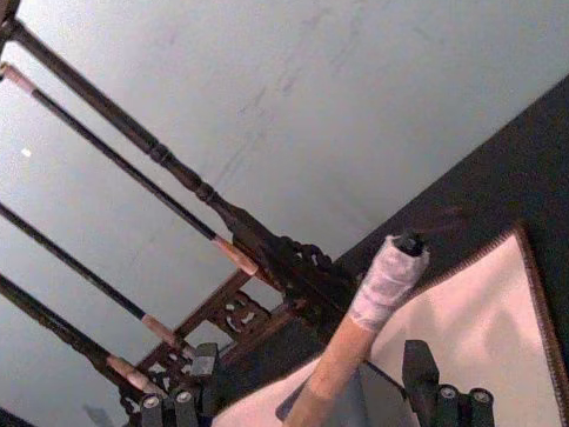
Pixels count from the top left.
Which of these two is further from the camera: the spot at pixel column 212, row 104, the tan handle seen at column 334, row 369?
Answer: The spot at pixel column 212, row 104.
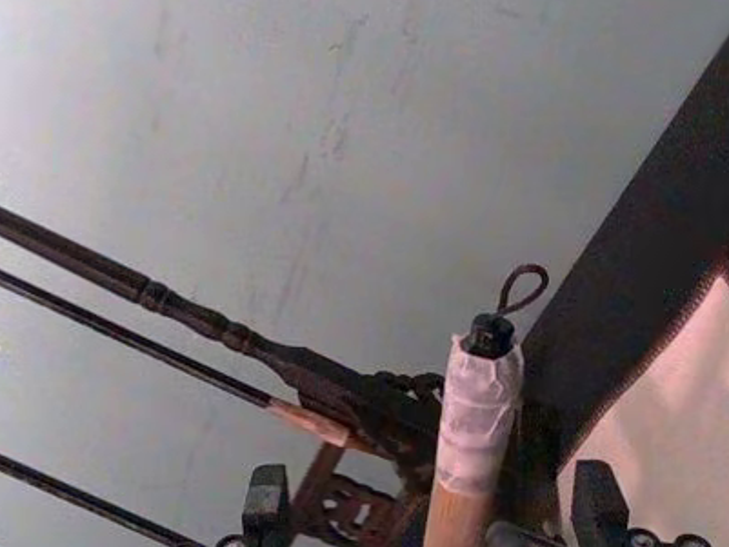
Which of these two is further from the camera: the taped handle seen at column 473, row 413, the spot at pixel column 626, row 375?
Answer: The spot at pixel column 626, row 375.
